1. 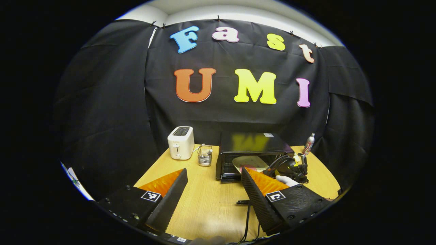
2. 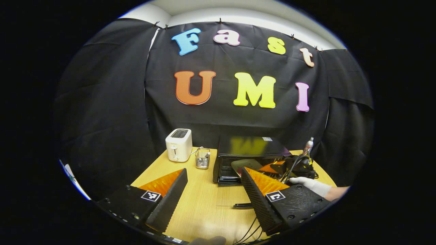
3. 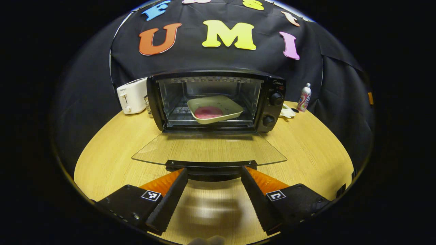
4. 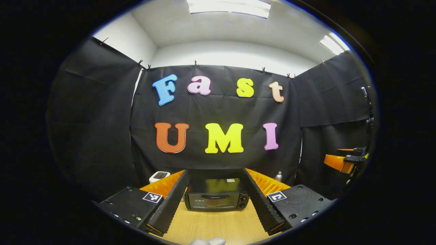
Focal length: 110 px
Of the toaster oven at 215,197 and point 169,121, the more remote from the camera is point 169,121.
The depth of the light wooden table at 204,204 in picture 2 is 33.6 cm.
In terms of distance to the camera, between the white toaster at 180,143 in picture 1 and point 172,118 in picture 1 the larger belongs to point 172,118 in picture 1.
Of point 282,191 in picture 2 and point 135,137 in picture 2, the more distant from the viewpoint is point 135,137 in picture 2.
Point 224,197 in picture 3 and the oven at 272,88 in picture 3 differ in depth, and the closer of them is point 224,197 in picture 3.
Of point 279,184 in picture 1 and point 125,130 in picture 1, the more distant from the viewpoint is point 125,130 in picture 1.
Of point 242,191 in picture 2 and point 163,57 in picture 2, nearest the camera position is point 242,191 in picture 2.
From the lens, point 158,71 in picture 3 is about 57.3 cm away.
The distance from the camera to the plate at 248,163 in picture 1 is 51.3 cm.
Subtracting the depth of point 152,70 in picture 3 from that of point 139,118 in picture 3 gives -15.3 cm.
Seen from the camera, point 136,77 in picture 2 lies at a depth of 59.9 cm.
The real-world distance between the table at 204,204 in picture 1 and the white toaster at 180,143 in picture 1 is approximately 38.6 cm.
